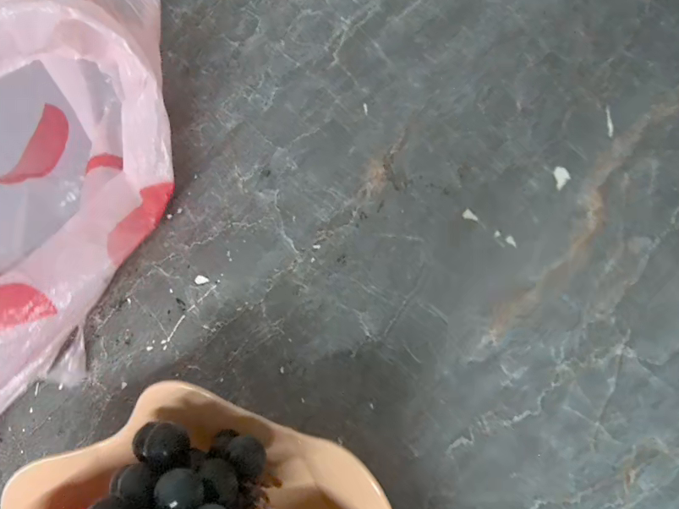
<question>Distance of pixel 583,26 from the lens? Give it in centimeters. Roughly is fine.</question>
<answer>Its depth is about 30 centimeters.</answer>
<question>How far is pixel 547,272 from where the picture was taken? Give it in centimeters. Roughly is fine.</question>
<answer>28 centimeters, roughly.</answer>
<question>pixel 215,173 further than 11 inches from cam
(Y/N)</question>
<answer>Y</answer>
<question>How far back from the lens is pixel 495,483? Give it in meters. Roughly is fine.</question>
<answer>Maybe 0.27 meters.</answer>
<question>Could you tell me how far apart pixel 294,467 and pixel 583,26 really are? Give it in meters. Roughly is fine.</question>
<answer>Around 0.25 meters.</answer>
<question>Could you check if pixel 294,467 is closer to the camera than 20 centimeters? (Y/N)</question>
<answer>N</answer>
